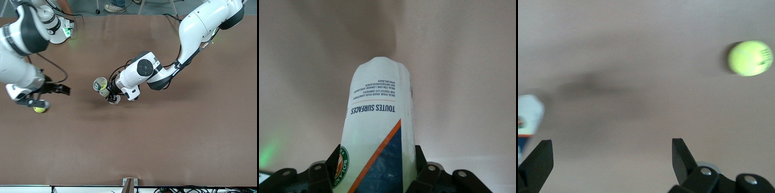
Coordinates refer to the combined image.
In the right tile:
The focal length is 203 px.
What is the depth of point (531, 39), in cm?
47.2
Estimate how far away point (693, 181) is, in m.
0.096
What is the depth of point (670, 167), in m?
0.520
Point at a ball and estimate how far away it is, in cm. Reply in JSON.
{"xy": [750, 58], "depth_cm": 37.6}
